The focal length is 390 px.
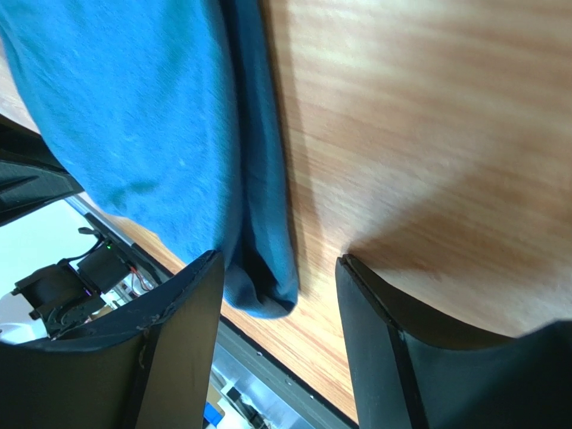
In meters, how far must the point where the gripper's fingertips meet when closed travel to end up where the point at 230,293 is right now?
0.07

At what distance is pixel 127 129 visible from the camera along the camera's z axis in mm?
186

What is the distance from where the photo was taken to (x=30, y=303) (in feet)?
1.62

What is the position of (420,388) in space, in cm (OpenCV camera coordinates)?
(2.1, 2.7, 6.1)

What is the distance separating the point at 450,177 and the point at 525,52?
0.03m

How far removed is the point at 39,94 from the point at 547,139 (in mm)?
259

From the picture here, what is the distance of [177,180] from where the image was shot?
18.6 centimetres

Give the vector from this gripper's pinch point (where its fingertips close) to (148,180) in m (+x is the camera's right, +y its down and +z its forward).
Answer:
(-0.075, -0.036, 0.065)

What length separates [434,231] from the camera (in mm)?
107

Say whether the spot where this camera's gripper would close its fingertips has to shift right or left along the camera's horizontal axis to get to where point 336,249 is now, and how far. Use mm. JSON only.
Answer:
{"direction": "right", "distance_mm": 23}

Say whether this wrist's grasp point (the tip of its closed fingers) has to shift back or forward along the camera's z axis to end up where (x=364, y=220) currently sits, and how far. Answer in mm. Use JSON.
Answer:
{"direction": "back", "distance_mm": 24}

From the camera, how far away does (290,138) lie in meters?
0.12

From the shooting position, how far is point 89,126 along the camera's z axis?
21.7 centimetres

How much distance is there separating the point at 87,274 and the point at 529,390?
59.8 centimetres

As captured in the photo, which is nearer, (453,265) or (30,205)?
(453,265)

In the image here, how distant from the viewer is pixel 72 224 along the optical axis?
84.6cm

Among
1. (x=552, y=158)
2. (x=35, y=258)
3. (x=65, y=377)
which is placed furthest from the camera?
(x=35, y=258)

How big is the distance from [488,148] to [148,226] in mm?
229

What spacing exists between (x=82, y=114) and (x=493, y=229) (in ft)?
0.70

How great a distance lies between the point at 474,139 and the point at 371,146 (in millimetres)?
27

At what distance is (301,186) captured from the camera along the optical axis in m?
0.14

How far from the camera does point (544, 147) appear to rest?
0.237 feet

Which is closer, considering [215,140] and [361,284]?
[361,284]

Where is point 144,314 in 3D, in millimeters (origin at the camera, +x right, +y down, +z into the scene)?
(-32, 22, 86)

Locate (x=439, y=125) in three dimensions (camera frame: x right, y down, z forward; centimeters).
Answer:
(3.3, -1.9, 8.4)

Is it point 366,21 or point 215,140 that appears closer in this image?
point 366,21

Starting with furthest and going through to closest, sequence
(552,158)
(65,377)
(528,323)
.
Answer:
(528,323), (552,158), (65,377)
